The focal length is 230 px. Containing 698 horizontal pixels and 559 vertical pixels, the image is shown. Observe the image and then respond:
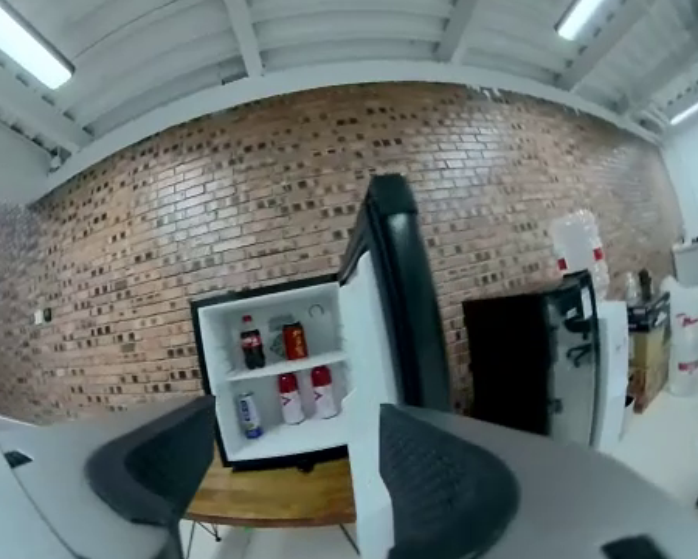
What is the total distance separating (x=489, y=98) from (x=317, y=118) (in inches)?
53.71

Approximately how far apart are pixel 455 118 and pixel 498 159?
0.382 m

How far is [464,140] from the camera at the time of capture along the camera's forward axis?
1.350 meters

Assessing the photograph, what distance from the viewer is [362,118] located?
126.5 cm

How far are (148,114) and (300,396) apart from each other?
6.754 ft

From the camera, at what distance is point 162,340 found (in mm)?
954

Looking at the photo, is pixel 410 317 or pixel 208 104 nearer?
pixel 410 317

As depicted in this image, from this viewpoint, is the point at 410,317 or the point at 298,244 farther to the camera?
the point at 298,244

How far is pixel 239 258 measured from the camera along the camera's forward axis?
42.09 inches

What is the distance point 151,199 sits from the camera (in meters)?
1.031

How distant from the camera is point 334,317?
0.779 meters

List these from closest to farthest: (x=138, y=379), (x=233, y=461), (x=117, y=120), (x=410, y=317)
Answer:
(x=410, y=317) → (x=233, y=461) → (x=138, y=379) → (x=117, y=120)

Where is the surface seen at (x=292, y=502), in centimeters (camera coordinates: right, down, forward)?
(-9.9, 48.3, 37.8)

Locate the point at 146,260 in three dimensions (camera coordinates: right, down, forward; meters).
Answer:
(-1.100, -0.116, 0.989)

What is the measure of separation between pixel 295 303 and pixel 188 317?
67.2 cm

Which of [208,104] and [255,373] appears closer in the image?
[255,373]

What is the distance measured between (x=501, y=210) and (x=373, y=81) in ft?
3.774

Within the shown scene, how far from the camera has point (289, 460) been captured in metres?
0.504

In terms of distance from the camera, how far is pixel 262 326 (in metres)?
0.733

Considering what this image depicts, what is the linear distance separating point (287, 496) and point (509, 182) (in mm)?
1871

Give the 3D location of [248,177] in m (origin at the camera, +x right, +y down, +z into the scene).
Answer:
(-0.521, -0.556, 1.126)

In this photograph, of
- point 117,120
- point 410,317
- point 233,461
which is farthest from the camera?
point 117,120

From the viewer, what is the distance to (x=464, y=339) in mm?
1182
